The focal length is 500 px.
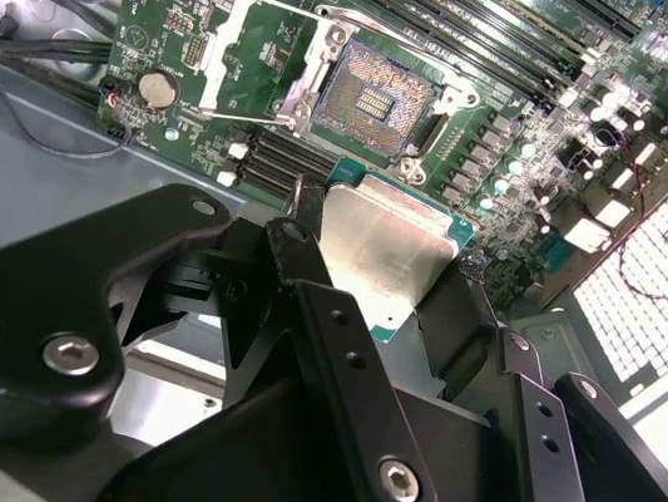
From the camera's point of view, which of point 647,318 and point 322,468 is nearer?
point 322,468

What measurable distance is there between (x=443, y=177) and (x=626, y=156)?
0.107 meters

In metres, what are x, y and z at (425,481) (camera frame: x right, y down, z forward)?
(0.012, 0.031, 0.065)

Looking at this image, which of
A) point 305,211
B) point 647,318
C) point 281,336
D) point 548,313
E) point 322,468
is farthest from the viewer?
point 548,313

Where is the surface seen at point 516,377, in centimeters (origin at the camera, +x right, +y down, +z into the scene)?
(3.8, 2.6, 10.2)

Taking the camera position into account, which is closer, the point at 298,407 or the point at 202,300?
the point at 298,407

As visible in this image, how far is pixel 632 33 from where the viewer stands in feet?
0.827

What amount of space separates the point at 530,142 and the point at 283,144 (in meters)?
0.147

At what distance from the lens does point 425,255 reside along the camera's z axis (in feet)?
0.480

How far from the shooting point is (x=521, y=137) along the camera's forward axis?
294 millimetres

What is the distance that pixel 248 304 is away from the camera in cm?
11.0

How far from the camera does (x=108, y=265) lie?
0.080m

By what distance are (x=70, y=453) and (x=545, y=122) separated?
0.293 metres

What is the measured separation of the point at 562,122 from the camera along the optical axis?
287 millimetres

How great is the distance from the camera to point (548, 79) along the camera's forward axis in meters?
0.269

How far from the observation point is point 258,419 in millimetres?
71

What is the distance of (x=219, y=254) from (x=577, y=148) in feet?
0.859

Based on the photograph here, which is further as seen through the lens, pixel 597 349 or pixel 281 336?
pixel 597 349

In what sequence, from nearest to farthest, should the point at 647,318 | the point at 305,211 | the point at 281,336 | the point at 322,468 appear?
the point at 322,468 → the point at 281,336 → the point at 305,211 → the point at 647,318

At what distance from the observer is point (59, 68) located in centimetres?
30.1

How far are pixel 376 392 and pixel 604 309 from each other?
0.254 m

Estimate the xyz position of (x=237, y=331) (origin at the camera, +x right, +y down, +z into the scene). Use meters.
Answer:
(-0.021, 0.018, 0.111)

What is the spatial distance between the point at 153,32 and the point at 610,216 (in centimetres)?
27.9
